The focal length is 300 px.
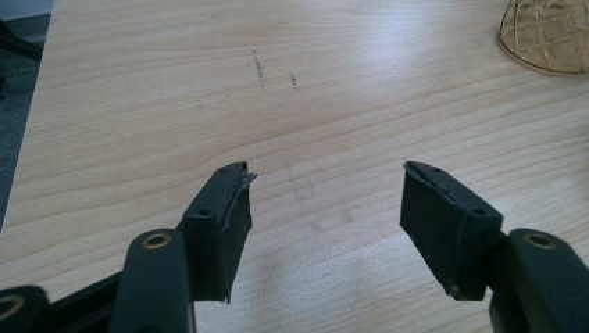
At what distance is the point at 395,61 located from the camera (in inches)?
8.28

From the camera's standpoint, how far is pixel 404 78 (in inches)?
7.93

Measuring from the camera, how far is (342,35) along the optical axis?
22.7 cm

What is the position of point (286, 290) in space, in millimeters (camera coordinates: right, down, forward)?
(-4, 55, 133)

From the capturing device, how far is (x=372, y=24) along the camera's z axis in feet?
0.767

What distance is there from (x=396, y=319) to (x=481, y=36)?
0.212m

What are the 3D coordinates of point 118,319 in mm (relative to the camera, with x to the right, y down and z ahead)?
(-28, 25, 48)

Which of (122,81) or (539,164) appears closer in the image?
(539,164)

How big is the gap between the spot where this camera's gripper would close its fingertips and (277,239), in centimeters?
4.6

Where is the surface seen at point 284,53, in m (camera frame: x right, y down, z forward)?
(-0.008, -0.082, 0.217)

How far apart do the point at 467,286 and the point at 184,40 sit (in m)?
0.235

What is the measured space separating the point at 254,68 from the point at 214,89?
0.106 ft

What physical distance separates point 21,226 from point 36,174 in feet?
0.103

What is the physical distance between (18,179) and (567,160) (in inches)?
11.97

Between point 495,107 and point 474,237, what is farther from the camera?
point 495,107

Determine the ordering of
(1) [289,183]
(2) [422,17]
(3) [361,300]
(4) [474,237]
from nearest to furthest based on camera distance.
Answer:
1. (4) [474,237]
2. (3) [361,300]
3. (1) [289,183]
4. (2) [422,17]

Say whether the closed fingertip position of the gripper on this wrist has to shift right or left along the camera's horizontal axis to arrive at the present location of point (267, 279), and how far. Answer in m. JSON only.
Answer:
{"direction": "left", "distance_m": 0.022}

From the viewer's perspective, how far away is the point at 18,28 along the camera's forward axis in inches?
44.39

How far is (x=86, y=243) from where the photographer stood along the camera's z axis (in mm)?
146

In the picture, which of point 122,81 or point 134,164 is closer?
point 134,164

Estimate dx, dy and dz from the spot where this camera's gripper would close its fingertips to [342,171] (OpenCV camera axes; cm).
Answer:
(1.6, -0.5, 5.1)

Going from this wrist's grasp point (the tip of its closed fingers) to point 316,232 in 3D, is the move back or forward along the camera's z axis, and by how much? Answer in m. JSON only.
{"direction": "forward", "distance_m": 0.033}

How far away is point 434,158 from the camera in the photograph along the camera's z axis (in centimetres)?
16.8

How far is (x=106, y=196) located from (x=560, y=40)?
28.3 cm

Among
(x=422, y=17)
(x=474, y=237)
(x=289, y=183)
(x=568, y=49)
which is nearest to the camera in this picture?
(x=474, y=237)

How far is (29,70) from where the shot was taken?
3.850 feet

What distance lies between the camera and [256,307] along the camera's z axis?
130 mm
